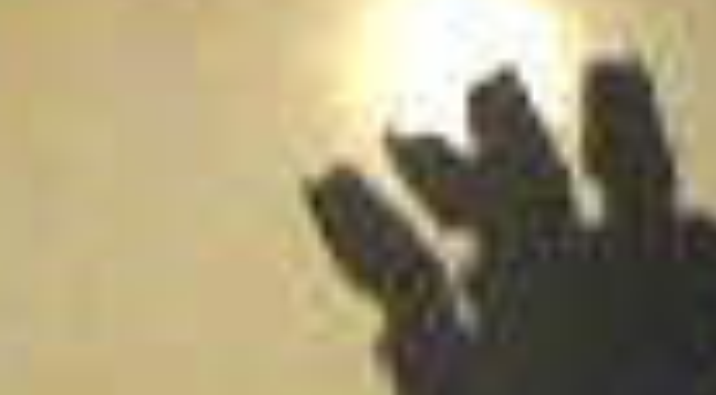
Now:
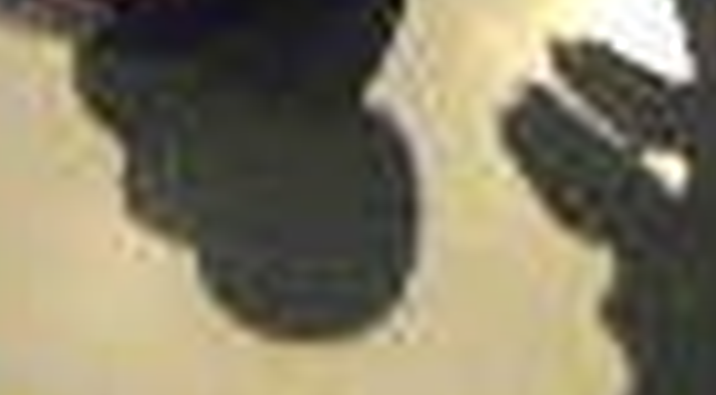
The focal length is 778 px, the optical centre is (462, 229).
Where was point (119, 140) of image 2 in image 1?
out of view
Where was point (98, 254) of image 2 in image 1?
out of view
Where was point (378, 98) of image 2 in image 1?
out of view
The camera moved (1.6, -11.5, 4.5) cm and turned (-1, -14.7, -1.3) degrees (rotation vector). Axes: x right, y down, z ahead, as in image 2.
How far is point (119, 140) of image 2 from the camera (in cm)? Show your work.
Same point in image 1: out of view, so can't triangulate
Depth by eye ≈ 20.4 cm
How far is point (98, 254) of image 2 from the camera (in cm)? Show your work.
Same point in image 1: out of view, so can't triangulate
Depth by eye ≈ 20.4 cm
